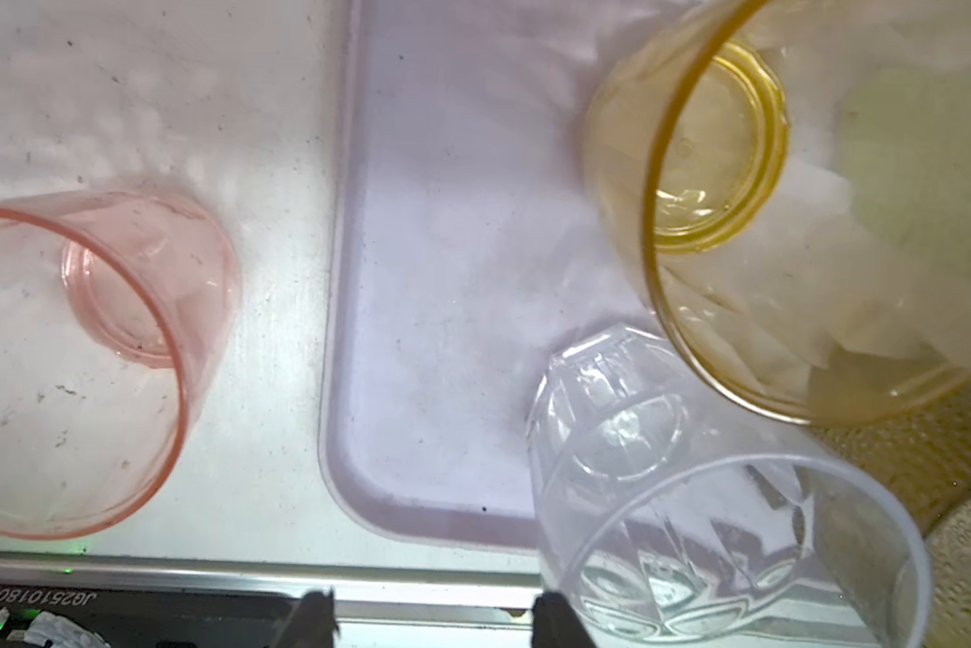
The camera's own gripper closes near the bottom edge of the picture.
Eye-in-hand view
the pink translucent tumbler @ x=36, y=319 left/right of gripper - Left.
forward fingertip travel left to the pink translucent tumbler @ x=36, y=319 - 12.0cm.
